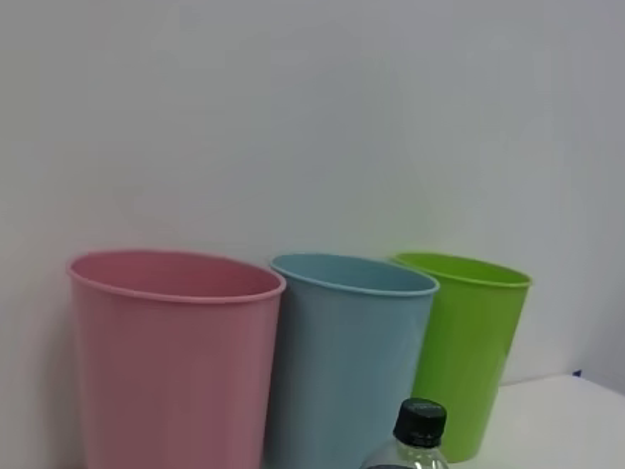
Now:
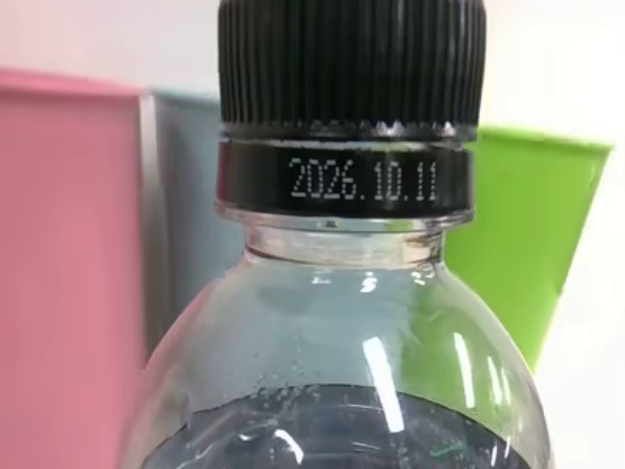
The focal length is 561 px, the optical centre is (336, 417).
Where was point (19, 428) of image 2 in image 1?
[224, 444]
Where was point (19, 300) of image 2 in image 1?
[237, 382]
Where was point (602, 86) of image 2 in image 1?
[535, 218]
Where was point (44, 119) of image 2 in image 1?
[262, 305]
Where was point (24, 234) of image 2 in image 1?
[245, 353]
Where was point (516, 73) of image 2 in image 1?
[475, 215]
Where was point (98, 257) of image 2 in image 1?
[265, 359]
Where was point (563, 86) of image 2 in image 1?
[508, 220]
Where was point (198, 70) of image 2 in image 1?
[283, 232]
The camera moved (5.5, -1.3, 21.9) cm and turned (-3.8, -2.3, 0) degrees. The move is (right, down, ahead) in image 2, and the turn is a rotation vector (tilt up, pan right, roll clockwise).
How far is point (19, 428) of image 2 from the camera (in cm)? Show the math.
Same point in image 1: (224, 444)
Lens distortion: small
Without the rotation = (224, 444) rotated by (3.8, 2.3, 0) degrees = (247, 407)
Parallax in x = 247 − 19 = 228 px
Pixels from centre = 247 − 336 = -89 px
Depth = (focal length × move right − pixels from centre × move ahead) ÷ parallax = (561 × 5.5 − (-89) × 21.9) ÷ 228 = (3085.5 − (-1949.1)) ÷ 228 = 5034.6 ÷ 228 = 22.1 cm
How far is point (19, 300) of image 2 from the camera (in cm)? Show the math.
Same point in image 1: (237, 382)
Lens distortion: small
Without the rotation = (237, 382) rotated by (3.8, 2.3, 0) degrees = (260, 345)
Parallax in x = 260 − 19 = 241 px
Pixels from centre = 260 − 336 = -76 px
Depth = (focal length × move right − pixels from centre × move ahead) ÷ parallax = (561 × 5.5 − (-76) × 21.9) ÷ 241 = (3085.5 − (-1664.4)) ÷ 241 = 4749.9 ÷ 241 = 19.7 cm
